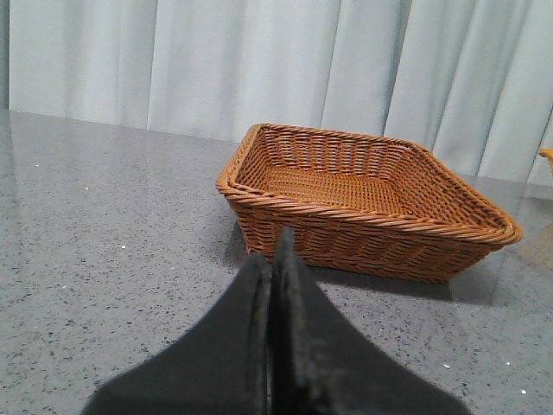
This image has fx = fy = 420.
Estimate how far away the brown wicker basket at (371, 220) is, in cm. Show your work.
Actual size ~ 23.9 cm
Opposite edges: (216, 182), (520, 226)
Apparent size = sqrt((520 - 216)**2 + (226 - 182)**2) = 307 px
Depth = focal length * actual size / apparent size = 420 * 23.9 / 307 = 32.7 cm
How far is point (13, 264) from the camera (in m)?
0.309
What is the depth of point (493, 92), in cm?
76.2
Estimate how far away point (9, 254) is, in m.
0.321
